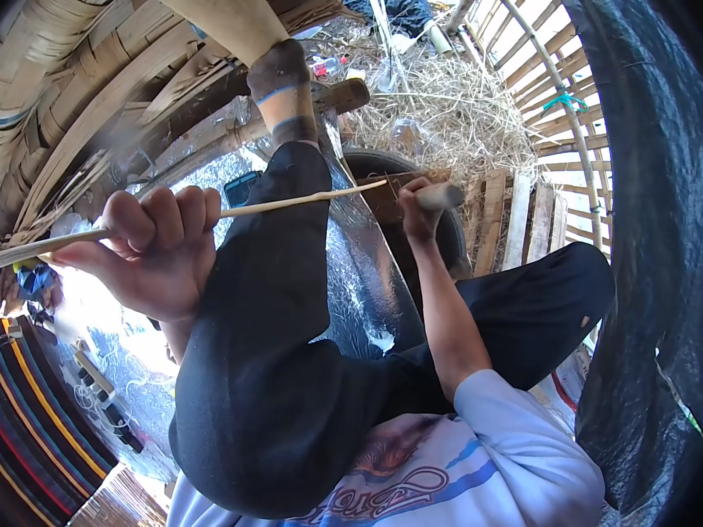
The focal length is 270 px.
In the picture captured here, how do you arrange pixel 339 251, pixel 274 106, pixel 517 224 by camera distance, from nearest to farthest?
pixel 274 106 → pixel 339 251 → pixel 517 224

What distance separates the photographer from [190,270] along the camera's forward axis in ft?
0.552

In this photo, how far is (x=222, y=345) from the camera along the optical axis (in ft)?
0.432

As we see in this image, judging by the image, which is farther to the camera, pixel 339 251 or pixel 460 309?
pixel 339 251

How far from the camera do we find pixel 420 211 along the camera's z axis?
387 mm

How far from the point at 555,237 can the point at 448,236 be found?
1.624 feet

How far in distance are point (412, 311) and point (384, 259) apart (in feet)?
0.404

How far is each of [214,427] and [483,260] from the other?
0.828 meters

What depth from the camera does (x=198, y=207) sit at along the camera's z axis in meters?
0.144

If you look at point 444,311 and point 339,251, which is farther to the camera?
point 339,251

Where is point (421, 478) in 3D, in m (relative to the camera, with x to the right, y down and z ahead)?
(0.071, 0.213, 0.197)

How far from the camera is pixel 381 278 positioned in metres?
0.502

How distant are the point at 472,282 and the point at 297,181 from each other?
451 millimetres

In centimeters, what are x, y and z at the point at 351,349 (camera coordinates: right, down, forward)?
(0.0, 17.8, 53.7)

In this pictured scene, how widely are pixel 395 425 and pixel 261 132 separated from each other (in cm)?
52.1

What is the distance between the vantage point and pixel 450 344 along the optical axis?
1.170 feet

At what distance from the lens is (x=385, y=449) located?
0.259m

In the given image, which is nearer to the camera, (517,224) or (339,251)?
(339,251)

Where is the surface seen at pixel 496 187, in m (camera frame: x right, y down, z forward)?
(0.459, -0.238, 0.740)

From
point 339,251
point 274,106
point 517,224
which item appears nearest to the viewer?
point 274,106

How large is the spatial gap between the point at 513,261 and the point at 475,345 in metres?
0.516

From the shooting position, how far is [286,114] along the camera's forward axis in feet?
1.112

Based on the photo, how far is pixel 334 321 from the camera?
522 millimetres
